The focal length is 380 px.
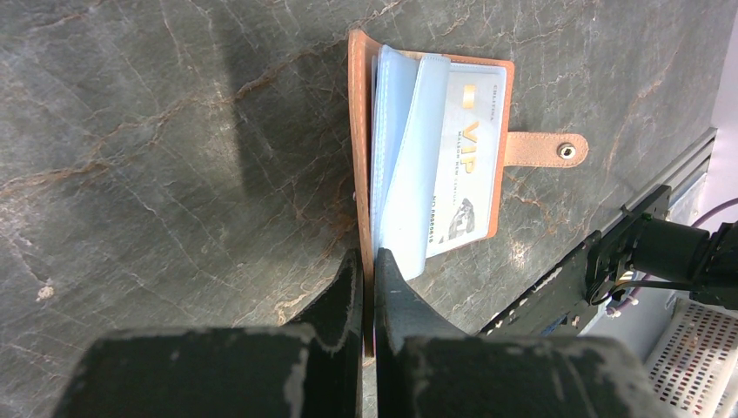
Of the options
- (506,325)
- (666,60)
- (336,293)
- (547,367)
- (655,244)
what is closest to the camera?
(547,367)

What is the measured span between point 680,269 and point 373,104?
41.6cm

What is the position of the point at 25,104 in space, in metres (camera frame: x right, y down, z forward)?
(-0.092, -0.028, 0.098)

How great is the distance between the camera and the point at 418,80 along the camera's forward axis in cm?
13.8

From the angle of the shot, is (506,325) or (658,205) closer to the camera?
(506,325)

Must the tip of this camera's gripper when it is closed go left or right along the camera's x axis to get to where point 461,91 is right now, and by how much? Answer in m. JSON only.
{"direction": "right", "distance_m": 0.043}

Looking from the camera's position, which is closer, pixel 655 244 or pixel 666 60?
pixel 666 60

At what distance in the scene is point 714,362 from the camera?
613 mm

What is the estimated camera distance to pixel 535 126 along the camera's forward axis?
253 millimetres

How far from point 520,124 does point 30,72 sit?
235 millimetres

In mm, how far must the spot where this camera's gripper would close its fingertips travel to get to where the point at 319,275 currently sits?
36

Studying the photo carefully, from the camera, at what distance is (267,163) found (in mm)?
144

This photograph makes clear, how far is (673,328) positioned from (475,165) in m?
0.75

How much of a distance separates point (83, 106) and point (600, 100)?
33.7cm

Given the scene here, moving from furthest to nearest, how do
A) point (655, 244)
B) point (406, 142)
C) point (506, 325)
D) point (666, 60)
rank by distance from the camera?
point (655, 244)
point (666, 60)
point (506, 325)
point (406, 142)

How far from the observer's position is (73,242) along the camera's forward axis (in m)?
0.11

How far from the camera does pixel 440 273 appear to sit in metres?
0.23

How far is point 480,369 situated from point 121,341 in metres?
0.03

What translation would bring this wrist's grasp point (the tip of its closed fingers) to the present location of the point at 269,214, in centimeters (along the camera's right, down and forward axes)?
(-4.0, -1.7, 0.0)

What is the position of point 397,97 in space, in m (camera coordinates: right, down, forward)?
(0.007, -0.038, 0.126)

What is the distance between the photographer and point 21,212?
10.3cm

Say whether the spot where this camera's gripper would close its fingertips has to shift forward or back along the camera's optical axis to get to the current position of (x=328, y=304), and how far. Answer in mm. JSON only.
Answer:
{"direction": "back", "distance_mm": 59}

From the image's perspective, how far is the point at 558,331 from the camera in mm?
367

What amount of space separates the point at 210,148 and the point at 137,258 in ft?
0.14

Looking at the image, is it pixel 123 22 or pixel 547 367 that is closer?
pixel 547 367

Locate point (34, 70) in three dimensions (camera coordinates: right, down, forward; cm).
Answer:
(-8.9, -3.7, 9.8)

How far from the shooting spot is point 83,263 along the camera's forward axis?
11.5 centimetres
